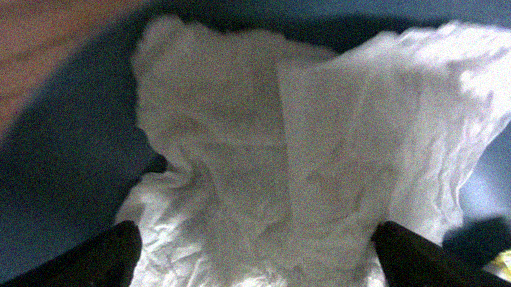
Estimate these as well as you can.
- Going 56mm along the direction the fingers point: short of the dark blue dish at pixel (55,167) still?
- No.
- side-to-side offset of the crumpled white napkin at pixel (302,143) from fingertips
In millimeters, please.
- Right 18mm.
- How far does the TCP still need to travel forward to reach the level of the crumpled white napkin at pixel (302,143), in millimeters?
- 17mm.
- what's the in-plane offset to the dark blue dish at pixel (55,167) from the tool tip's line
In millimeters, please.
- Left 92mm and up 10mm.
